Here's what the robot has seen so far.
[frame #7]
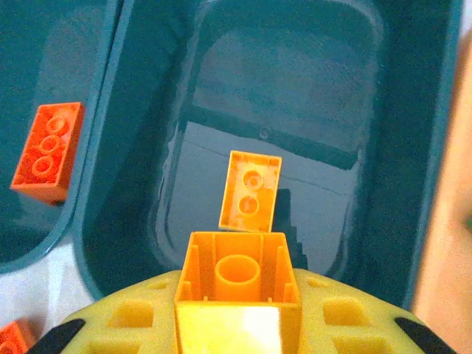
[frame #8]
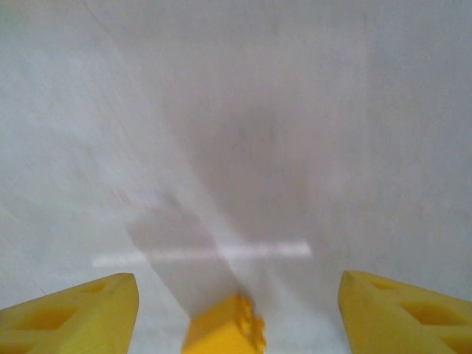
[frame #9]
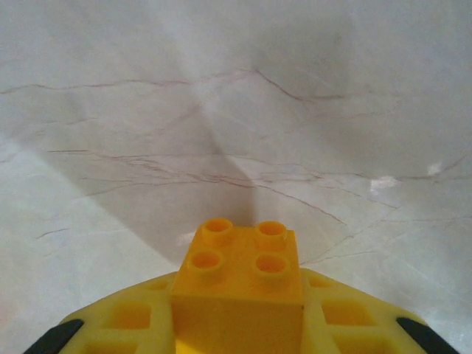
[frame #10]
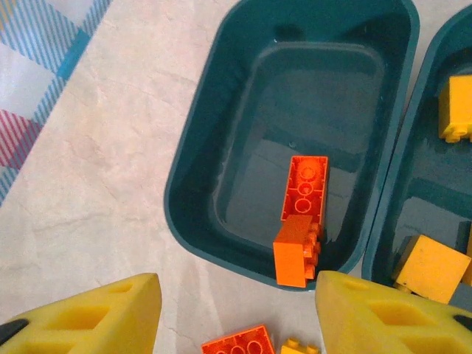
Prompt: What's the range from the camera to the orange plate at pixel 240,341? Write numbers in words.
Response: twenty-five centimetres

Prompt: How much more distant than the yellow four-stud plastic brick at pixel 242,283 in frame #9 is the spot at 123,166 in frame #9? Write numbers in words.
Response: three centimetres

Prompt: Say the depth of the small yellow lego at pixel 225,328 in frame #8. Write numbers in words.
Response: sixteen centimetres

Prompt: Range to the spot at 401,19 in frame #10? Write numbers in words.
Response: twenty-two centimetres

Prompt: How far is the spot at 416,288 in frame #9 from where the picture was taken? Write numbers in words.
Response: ten centimetres

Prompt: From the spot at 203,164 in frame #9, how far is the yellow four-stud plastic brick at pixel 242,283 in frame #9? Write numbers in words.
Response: four centimetres

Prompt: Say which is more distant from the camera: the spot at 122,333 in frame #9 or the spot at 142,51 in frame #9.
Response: the spot at 142,51 in frame #9

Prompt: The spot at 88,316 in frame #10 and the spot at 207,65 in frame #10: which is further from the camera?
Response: the spot at 207,65 in frame #10

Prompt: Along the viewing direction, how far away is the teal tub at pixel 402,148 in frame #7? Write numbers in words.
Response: fifteen centimetres

